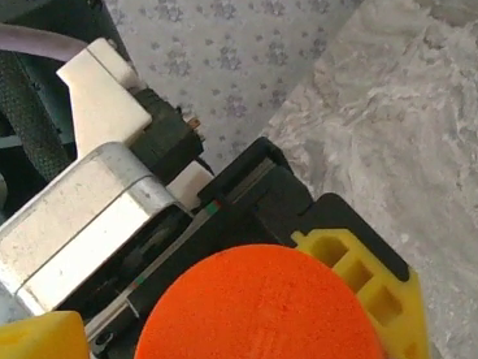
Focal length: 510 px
Input: Across and up/down, how far is the orange cap from where the TCP is pointing? I need it in centimeters.
Output: Left by 0.7 cm / down by 0.8 cm.
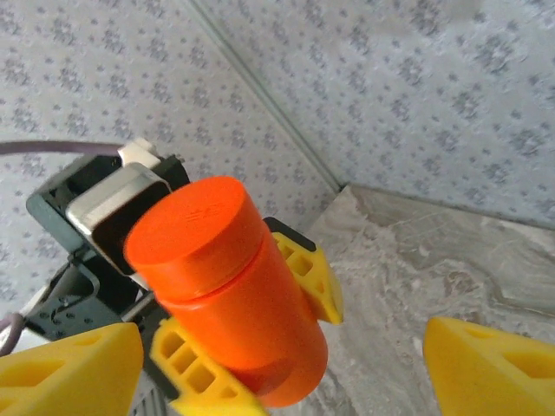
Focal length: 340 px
Input: Across and up/down, how far is the orange bottle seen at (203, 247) from where the TCP is pointing? I need it in centimeters.
Output: Left by 2.5 cm / up by 1.4 cm.
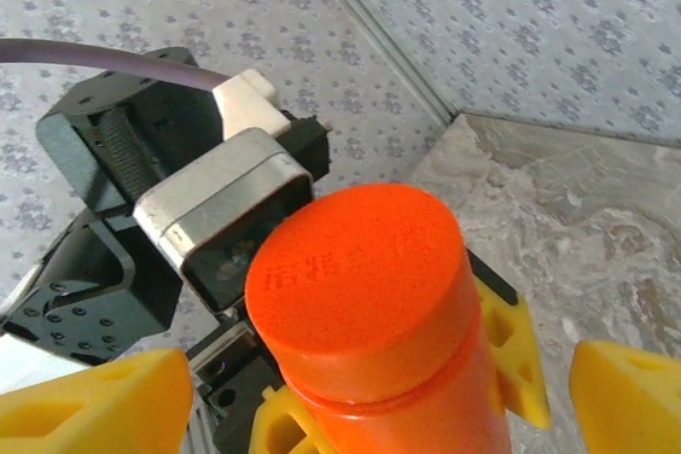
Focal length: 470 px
Input: Across and up/down, how far is the orange bottle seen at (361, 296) from where the TCP is pointing? I need it in centimeters.
Output: Left by 0.4 cm / up by 1.4 cm.
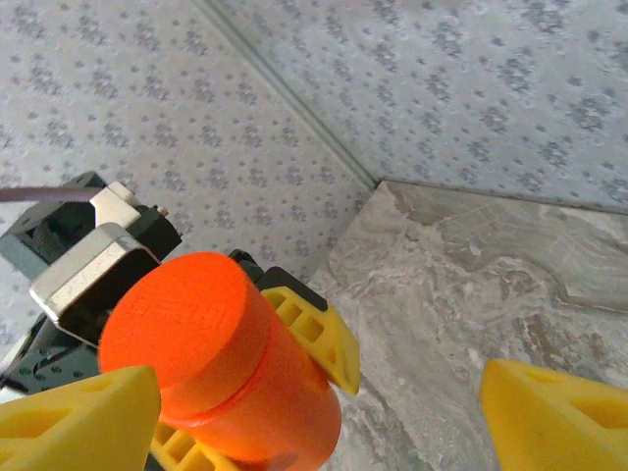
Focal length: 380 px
Input: Across and up/down, how far is the orange cap from where the TCP is pointing? I need it in centimeters.
Output: Left by 3.7 cm / up by 0.1 cm.
